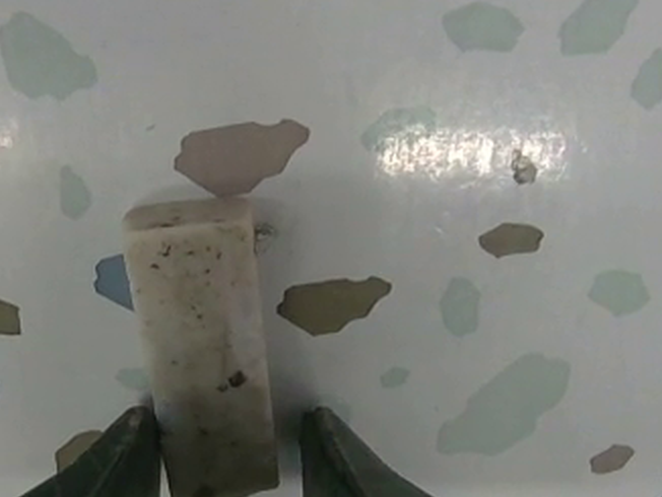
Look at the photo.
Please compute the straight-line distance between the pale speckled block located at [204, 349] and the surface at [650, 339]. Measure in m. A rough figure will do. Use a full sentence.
Measured point to point, the pale speckled block located at [204, 349] and the surface at [650, 339] are 0.08 meters apart.
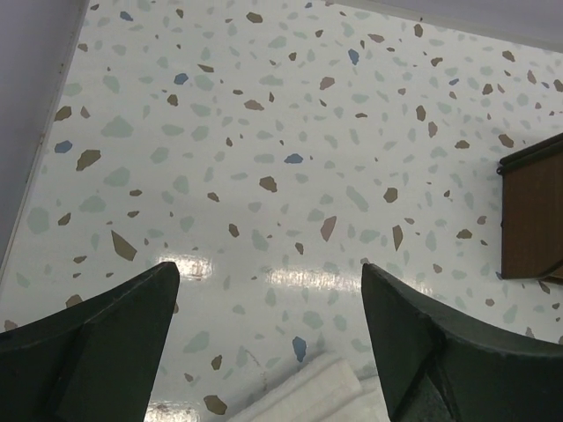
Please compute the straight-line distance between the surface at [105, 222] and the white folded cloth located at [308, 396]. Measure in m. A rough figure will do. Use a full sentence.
Measured point to point, the surface at [105, 222] and the white folded cloth located at [308, 396] are 0.23 meters apart.
